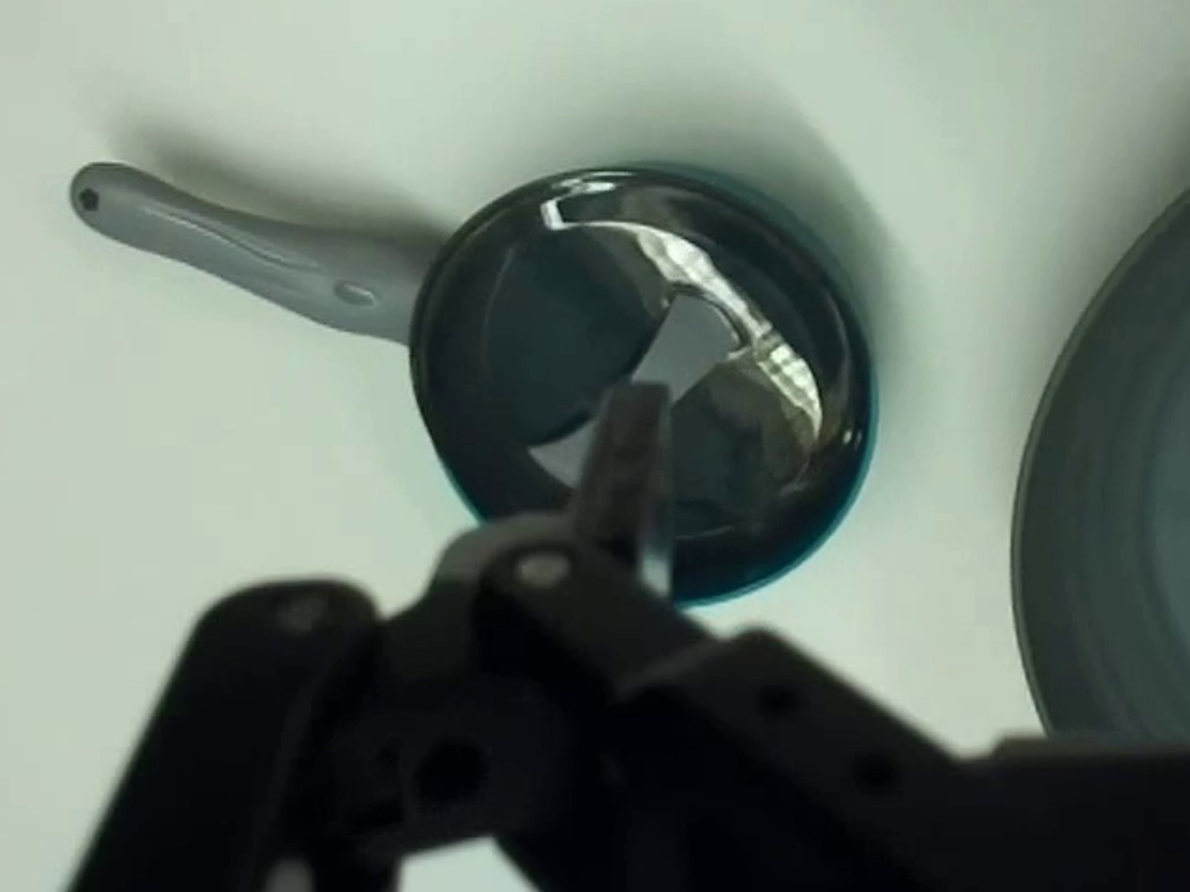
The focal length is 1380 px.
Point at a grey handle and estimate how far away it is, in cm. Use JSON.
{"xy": [332, 274], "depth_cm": 34.6}
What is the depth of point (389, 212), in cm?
36.5
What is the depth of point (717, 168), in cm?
35.0
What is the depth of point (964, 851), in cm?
7.6
